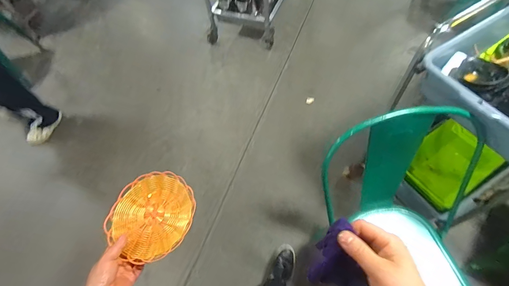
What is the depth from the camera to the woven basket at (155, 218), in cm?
58.6
